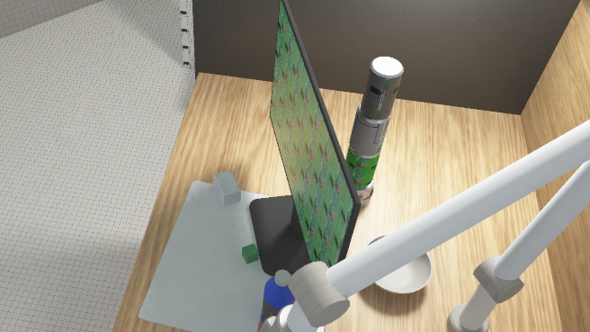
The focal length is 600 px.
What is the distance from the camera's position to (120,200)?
2.561m

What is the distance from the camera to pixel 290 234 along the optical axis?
4.602ft

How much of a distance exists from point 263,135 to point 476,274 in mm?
703

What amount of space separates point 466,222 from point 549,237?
292 millimetres

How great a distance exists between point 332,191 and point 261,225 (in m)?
0.437

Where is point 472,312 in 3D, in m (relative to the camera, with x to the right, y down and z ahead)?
(0.356, 0.295, 1.217)

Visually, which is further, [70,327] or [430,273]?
[70,327]

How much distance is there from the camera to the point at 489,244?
1457 mm

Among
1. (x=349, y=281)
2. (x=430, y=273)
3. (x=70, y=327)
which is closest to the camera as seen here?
(x=349, y=281)

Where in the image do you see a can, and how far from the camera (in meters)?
(367, 134), 1.308 meters

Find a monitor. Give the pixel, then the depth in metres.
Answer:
[304, 168], 1.193 metres

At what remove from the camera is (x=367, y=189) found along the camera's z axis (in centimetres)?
144.5

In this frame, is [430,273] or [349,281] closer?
[349,281]

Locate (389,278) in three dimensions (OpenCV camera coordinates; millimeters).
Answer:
(214, 254, 1359)

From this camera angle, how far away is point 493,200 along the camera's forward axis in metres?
0.835

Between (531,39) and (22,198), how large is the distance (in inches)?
81.18

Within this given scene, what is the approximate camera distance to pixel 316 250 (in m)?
1.163

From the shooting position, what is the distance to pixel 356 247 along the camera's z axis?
141.1 cm

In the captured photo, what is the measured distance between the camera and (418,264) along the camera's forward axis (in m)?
1.377
